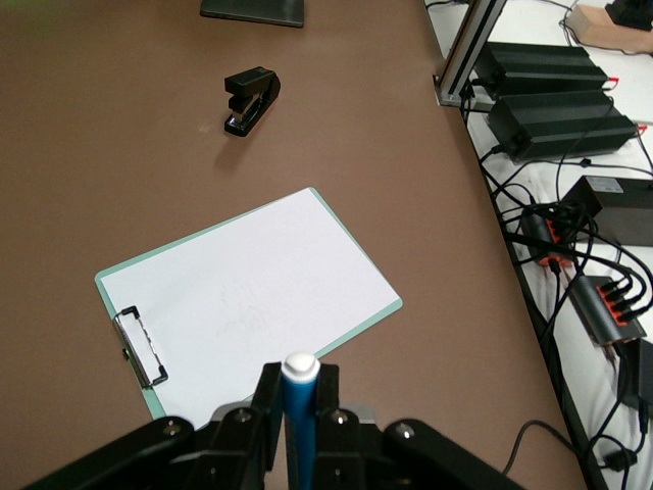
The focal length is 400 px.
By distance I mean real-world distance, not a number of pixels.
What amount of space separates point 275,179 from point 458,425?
40.3cm

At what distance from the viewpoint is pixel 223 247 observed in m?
0.509

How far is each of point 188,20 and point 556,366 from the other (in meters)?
0.877

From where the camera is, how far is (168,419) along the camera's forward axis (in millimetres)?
114

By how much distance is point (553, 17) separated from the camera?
1.069 m

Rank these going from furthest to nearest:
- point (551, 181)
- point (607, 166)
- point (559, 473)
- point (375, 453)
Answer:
point (607, 166), point (551, 181), point (559, 473), point (375, 453)

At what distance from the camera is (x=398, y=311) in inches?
19.65

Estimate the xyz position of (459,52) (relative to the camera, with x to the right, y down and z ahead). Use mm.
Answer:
(236, -351, 708)

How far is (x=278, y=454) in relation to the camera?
393 millimetres

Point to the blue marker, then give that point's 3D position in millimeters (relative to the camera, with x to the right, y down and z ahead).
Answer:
(298,413), at (-12, 65, 153)

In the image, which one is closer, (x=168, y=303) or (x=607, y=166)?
(x=168, y=303)

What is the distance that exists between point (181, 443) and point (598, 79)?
990 millimetres

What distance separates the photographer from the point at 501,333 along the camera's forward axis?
1.656 feet

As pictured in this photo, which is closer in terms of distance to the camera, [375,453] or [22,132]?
[375,453]

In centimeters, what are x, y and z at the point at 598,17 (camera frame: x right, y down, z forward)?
(68.1, -57.9, 99.0)

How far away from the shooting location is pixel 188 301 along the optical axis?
18.17 inches

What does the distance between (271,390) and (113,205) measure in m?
0.477

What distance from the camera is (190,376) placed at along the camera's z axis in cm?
41.6
